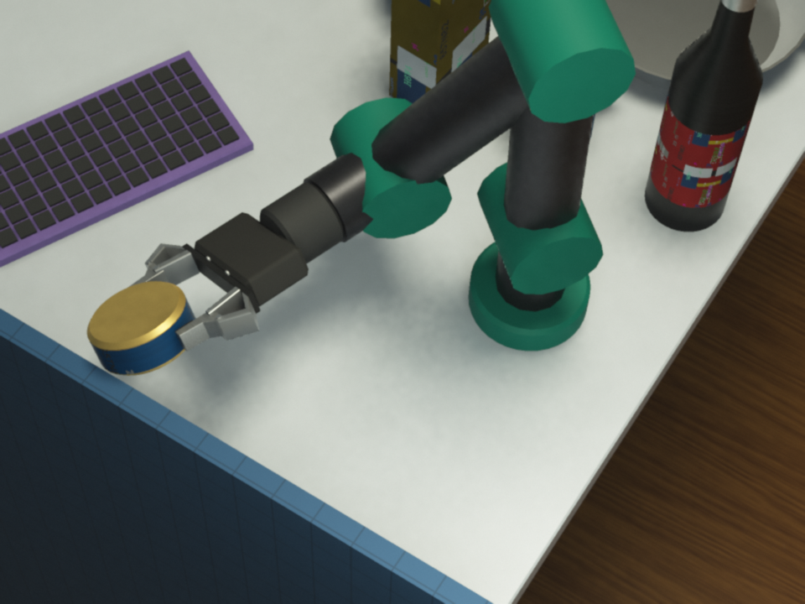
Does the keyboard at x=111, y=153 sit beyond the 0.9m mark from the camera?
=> Yes.
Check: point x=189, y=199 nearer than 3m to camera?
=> Yes.
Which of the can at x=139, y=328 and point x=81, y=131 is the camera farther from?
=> Point x=81, y=131.
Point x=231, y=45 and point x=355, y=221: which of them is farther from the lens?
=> Point x=231, y=45.
